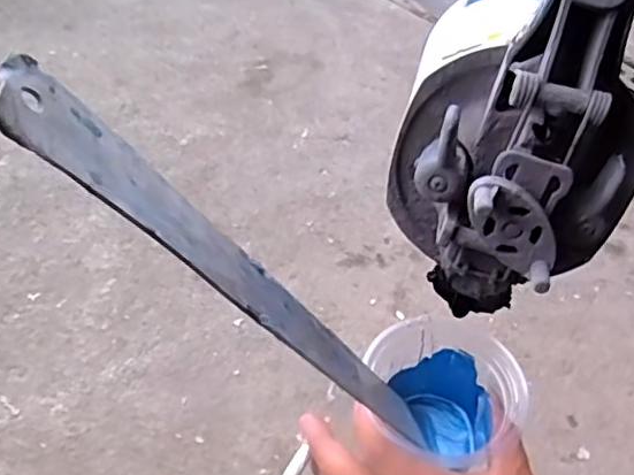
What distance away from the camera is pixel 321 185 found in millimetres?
2053

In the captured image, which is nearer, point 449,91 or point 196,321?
point 449,91

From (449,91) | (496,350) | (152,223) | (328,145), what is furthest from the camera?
(328,145)

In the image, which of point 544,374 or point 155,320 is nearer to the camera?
point 544,374

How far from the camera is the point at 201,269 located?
0.220 metres

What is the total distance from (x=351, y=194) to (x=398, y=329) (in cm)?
162.9

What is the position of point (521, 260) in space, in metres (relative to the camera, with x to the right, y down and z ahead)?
(0.082, 0.009, 0.253)

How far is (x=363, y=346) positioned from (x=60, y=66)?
181.3 centimetres

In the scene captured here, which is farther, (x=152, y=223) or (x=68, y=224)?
(x=68, y=224)

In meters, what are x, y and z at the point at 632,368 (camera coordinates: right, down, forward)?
(0.752, 0.314, 1.487)

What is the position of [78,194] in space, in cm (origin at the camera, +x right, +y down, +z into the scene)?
(-71.1, -12.8, 202.0)

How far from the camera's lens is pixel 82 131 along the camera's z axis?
7.57 inches

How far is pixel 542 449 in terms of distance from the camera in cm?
136.3

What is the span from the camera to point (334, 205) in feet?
6.363

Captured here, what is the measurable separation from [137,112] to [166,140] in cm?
20.3

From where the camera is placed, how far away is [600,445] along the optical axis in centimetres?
135.9

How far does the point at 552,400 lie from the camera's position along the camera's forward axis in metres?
1.435

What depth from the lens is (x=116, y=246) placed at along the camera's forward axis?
6.205 ft

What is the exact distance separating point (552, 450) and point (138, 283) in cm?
112.3

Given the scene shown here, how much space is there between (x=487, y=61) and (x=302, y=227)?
164.3 cm

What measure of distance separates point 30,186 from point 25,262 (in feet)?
0.980

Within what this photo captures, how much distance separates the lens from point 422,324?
0.374 m

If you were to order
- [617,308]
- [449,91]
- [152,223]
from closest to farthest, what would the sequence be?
[152,223]
[449,91]
[617,308]
